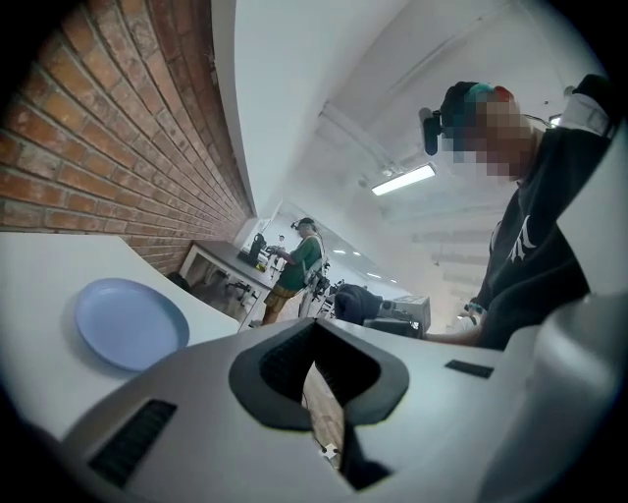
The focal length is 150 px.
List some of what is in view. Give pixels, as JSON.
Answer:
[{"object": "plate", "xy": [129, 322]}]

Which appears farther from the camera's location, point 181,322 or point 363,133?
point 363,133

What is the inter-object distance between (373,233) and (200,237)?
3.450 m

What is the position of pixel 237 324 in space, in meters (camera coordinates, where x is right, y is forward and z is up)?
(-0.270, 0.474, -0.277)

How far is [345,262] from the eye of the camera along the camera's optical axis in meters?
4.358

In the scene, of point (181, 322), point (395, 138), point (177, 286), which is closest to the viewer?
point (181, 322)

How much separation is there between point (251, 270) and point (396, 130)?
7.346ft

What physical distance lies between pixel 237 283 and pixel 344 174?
2.999 m

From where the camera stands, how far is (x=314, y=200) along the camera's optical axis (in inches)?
123.81

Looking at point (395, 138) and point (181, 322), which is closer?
point (181, 322)

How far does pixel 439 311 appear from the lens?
155.04 inches

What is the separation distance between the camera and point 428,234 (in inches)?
128.43

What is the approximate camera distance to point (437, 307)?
12.987 ft

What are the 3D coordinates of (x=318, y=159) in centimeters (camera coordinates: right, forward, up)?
(11.6, 273.6, 177.9)

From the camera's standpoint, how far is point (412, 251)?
12.446ft

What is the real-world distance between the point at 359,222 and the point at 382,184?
1317 millimetres

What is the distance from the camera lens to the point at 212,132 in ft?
1.748

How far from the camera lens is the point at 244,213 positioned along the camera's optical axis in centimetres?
217.6
